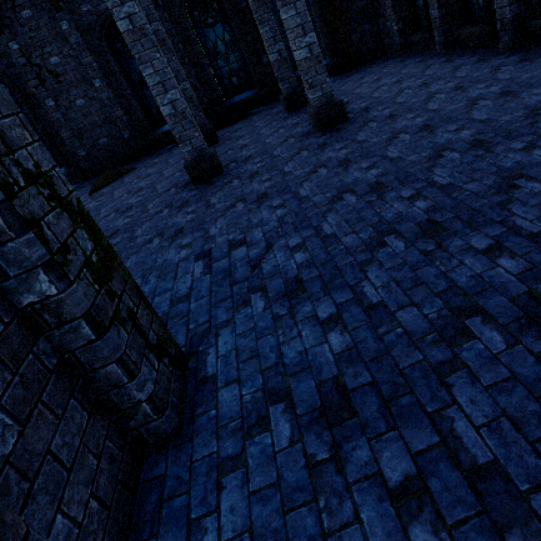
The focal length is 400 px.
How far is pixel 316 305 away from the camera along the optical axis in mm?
3610

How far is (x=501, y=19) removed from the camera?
8248 mm

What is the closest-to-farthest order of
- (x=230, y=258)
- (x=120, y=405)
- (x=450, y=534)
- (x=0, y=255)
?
(x=450, y=534) → (x=0, y=255) → (x=120, y=405) → (x=230, y=258)

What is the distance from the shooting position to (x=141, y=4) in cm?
1054

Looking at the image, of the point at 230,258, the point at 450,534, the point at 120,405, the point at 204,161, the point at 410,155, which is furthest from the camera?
the point at 204,161

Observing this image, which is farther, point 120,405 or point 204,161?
point 204,161

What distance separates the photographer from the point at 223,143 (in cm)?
1207

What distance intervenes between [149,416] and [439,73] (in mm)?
10012

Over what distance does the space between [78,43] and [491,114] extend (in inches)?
552

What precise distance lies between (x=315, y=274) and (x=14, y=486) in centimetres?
278

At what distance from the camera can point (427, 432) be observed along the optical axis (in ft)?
7.37

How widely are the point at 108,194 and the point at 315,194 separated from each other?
822 cm

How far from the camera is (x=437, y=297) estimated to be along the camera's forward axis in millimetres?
3054

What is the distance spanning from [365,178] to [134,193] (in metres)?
7.14

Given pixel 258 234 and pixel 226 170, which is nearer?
pixel 258 234

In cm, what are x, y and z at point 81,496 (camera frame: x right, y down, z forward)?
(-98, 118, 230)

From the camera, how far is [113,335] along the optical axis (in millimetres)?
2641

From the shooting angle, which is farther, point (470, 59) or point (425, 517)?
point (470, 59)

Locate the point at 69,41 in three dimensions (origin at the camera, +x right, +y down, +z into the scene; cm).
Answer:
(-689, -793, 1389)

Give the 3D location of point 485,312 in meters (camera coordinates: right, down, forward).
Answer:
(1.53, 0.30, 2.74)

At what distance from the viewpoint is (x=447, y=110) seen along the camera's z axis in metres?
6.66

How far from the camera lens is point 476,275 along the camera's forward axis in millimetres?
3074

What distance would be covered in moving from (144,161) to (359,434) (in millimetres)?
14181
